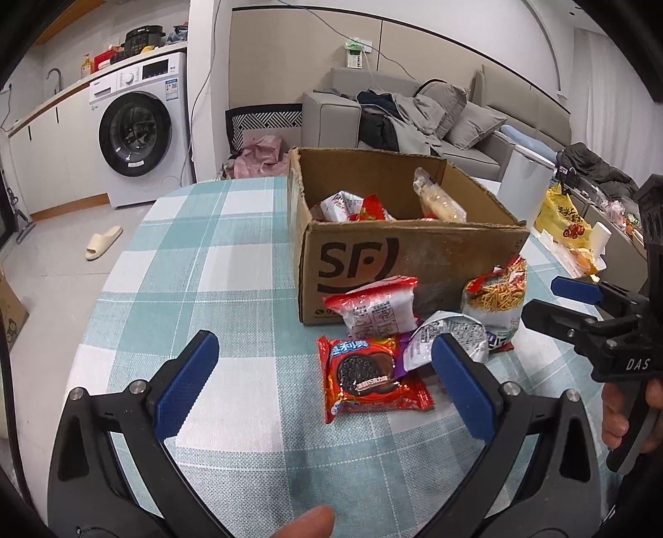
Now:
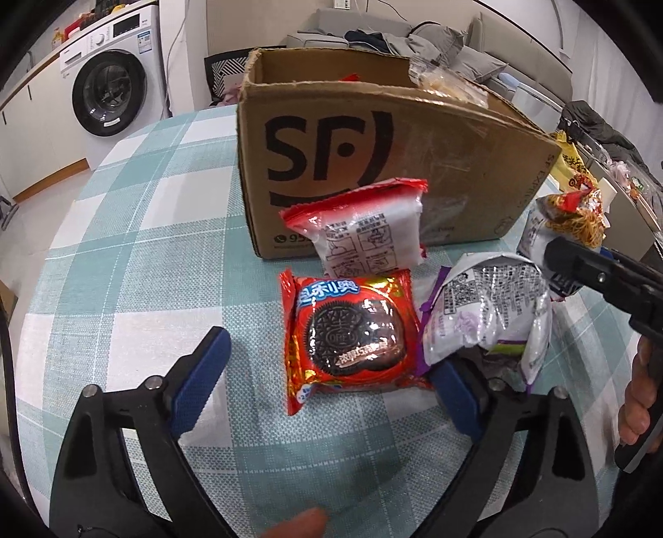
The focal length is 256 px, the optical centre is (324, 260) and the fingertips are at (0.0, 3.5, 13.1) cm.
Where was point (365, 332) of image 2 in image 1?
[372, 371]
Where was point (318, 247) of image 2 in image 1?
[347, 320]
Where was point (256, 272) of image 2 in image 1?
[300, 333]
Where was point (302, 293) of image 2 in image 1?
[333, 349]
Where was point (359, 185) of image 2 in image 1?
[375, 279]
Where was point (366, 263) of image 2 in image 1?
[377, 330]
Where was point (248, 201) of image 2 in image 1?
[302, 288]
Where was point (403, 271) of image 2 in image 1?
[403, 334]
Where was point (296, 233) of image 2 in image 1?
[331, 310]
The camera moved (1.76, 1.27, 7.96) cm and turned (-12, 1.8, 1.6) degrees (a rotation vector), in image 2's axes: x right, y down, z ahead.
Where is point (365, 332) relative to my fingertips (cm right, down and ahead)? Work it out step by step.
Match in image 1: (372, 371)
Lens distortion: too large to triangulate
Estimated depth ≈ 12.4 cm
Right of the camera ≈ 2.1 cm
Down from the camera ≈ 3.7 cm
Offset = (right, down, depth) − fingertips = (2.1, 3.7, 12.4) − (0.0, 3.5, 13.1) = (2.1, 0.2, -0.7) cm
Between the fingers? maybe
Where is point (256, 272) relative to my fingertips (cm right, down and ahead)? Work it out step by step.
Match in image 1: (300, 333)
Lens distortion: small
Corrected for the turn = (300, 333) rotated by (12, -1.8, -1.6) degrees = (294, 278)
Disparity in x = 294 − 256 = 38 px
Pixels from centre = 294 − 324 = -30 px
Depth = (focal length × move right − pixels from centre × move ahead) / disparity = (256 × 1.76 − (-30) × 7.96) / 38 = (450.56 − (-238.8)) / 38 = 689.36 / 38 = 18.1 cm
Right of the camera ≈ -5.0 cm
Down from the camera ≈ 0.9 cm
Offset = (right, down, depth) − fingertips = (-5.0, 0.9, 18.1) − (0.0, 3.5, 13.1) = (-5.0, -2.6, 5.0) cm
Between the fingers? no
